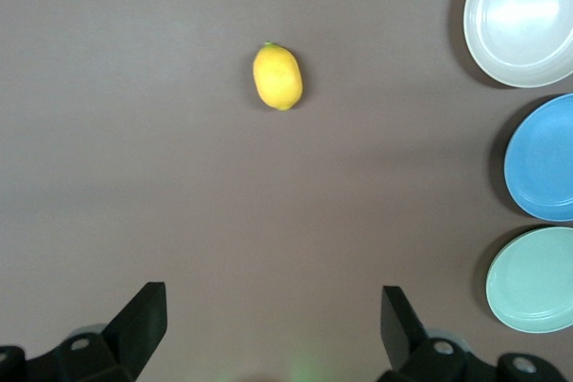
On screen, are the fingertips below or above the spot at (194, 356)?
above

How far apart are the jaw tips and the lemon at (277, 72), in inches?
14.1 inches

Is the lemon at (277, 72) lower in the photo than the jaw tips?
no

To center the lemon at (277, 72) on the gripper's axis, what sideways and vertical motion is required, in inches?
left 0.7 inches; up 6.1 inches

